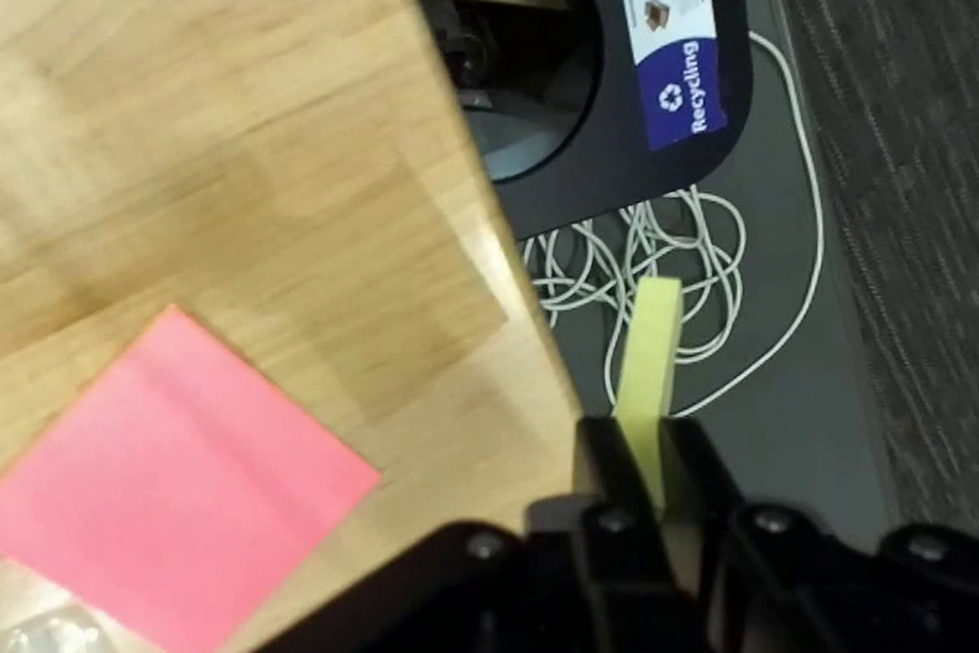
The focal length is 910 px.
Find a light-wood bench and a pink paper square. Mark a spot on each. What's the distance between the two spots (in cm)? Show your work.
Light-wood bench: pixel (282, 97), depth ≈ 22.4 cm
Pink paper square: pixel (171, 486), depth ≈ 24.3 cm
Offset in the image plane ≈ 10.4 cm
Depth offset = 24.3 - 22.4 = 1.9 cm
Distance = sqrt(offset in the image plane^2 + depth offset^2) = sqrt(10.4^2 + 1.9^2) = 10.6 cm
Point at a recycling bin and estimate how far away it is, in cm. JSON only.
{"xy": [591, 192], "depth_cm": 76.0}
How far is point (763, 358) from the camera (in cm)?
152.3
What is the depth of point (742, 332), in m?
1.495
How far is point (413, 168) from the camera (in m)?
0.239
